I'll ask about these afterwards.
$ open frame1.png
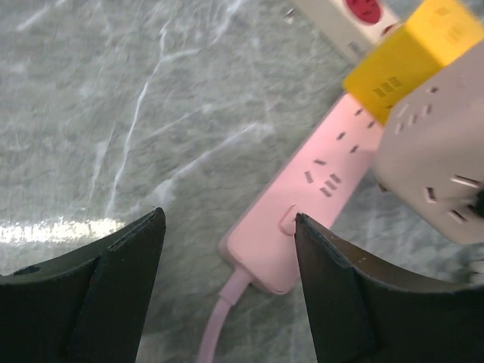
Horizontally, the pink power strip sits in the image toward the right.
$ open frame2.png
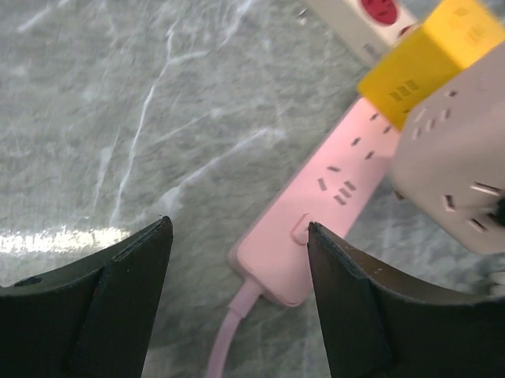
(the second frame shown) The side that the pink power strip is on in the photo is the right.
